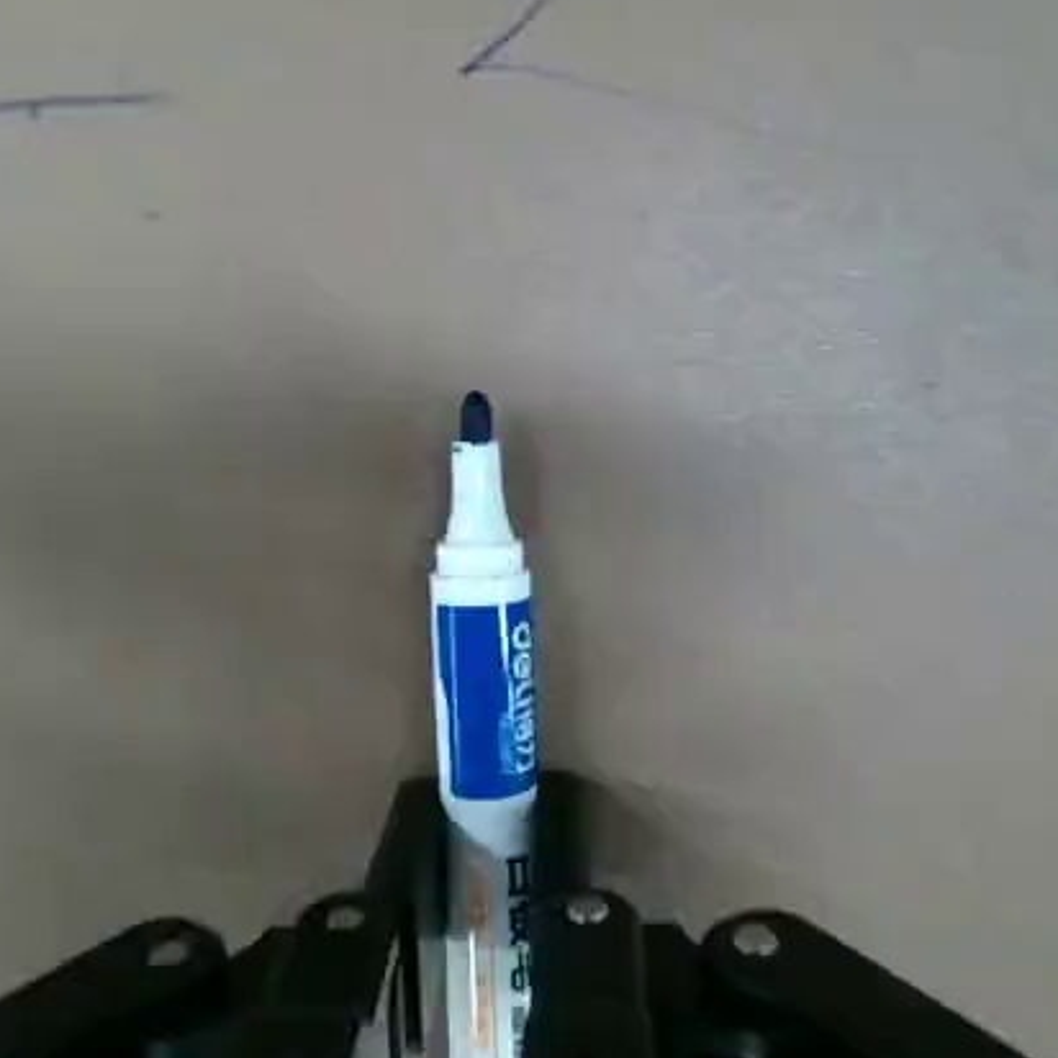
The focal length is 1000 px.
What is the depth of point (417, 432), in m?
0.152
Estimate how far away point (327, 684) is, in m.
0.155
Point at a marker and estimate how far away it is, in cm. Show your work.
Pixel: (478, 581)
Edge pixels: (439, 742), (536, 739)
Size in pixels = sqrt((536 - 439)^2 + (742 - 739)^2) = 97 px
Real size: about 1.4 cm
Depth = focal length * real size / size in pixels = 1000 * 1.4 / 97 = 14.4 cm
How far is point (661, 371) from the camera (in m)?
0.151
